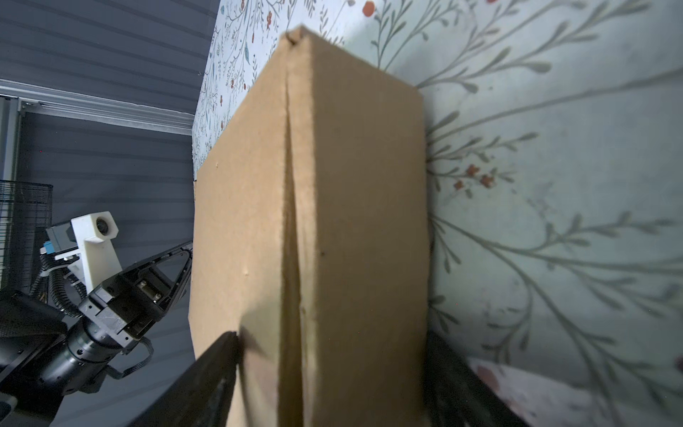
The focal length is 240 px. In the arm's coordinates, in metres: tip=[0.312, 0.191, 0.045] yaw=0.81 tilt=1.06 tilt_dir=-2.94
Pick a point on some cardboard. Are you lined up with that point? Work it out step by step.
Cardboard: pixel (311, 263)
Where the gripper would land, going straight down: (326, 344)
Offset right in the image ≈ 0.024 m (measured in the arm's xy plane; from this camera angle, the point appears left of the landing spot)
Offset up in the image ≈ 0.035 m
Image right, in the arm's axes = (cos(yaw), sin(yaw)) = (cos(0.81), sin(0.81)) = (0.689, 0.724)
Image up, in the arm's axes = (-sin(yaw), cos(yaw)) = (-0.724, 0.689)
Move = offset right × image right + offset up × image up = 0.024 × (0.689, 0.724) + 0.035 × (-0.724, 0.689) = (-0.009, 0.041) m
New position = tip + move = (0.312, 0.191) + (-0.009, 0.041) = (0.303, 0.232) m
Distance to move = √((-0.009)² + 0.041²) = 0.042 m
Lined up (within 0.02 m)? 0.042 ≥ 0.02, so no
